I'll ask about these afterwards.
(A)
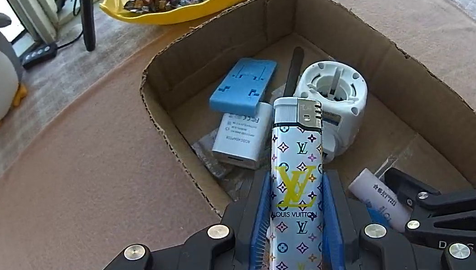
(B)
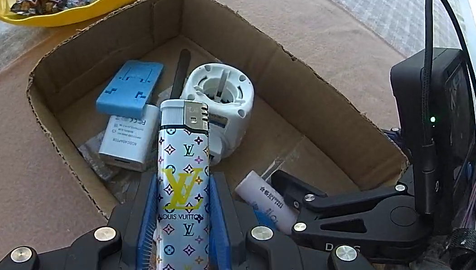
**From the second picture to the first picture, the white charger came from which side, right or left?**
left

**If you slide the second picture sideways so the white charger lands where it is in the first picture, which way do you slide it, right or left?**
right

